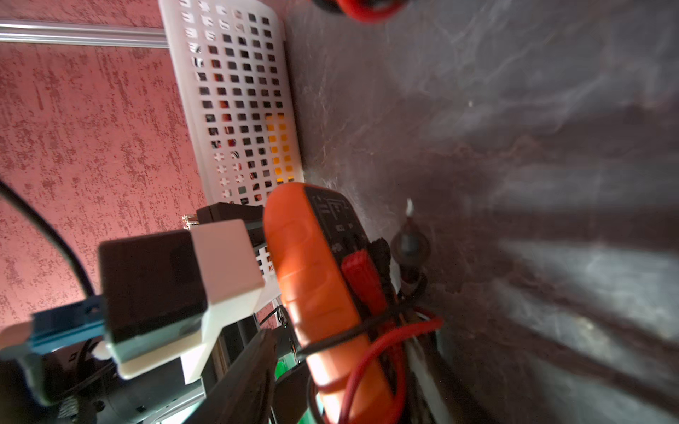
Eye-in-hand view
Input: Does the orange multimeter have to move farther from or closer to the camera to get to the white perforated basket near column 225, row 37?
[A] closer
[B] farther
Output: [B]
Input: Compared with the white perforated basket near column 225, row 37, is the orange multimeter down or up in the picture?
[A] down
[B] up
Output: [A]
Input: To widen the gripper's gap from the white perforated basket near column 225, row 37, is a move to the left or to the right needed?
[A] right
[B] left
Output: [A]
